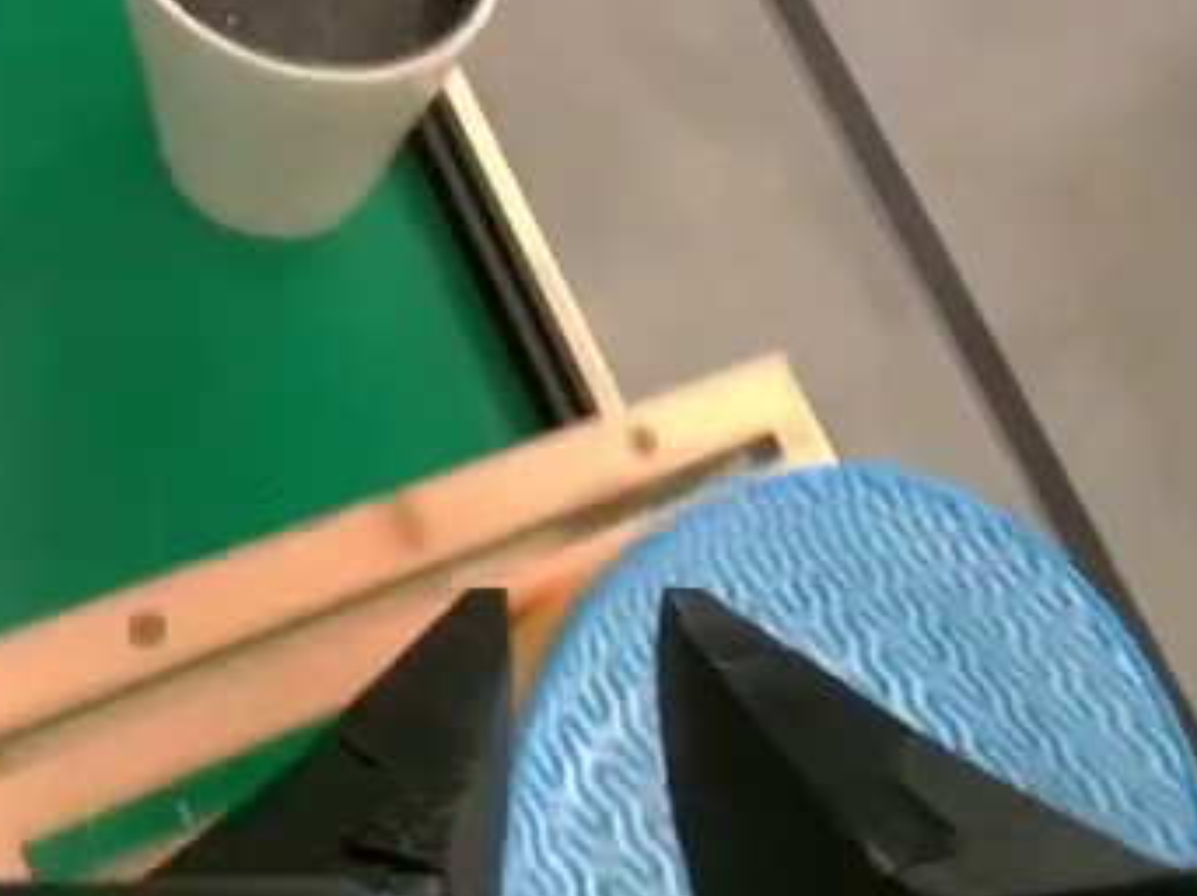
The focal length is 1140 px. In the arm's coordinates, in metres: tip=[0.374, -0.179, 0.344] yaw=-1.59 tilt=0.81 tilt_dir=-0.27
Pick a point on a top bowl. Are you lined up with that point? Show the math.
Top bowl: at (929, 621)
Spot straight below the gripper: (295, 893)
Offset right in the picture ≈ 0.074 m
Offset up in the picture ≈ 0.024 m
Picture right, in the arm's axes = (cos(yaw), sin(yaw)) = (cos(-1.59), sin(-1.59)) = (-0.019, -1.000)
Picture up, in the arm's axes = (-sin(yaw), cos(yaw)) = (1.000, -0.019)
Move = offset right × picture right + offset up × picture up = 0.074 × (-0.019, -1.000) + 0.024 × (1.000, -0.019) = (0.023, -0.074) m
Target = tip + move = (0.374, -0.179) + (0.023, -0.074) = (0.397, -0.253) m
Length of the move = √(0.023² + (-0.074)²) = 0.077 m
Lined up (within 0.02 m)? 0.077 ≥ 0.02, so no
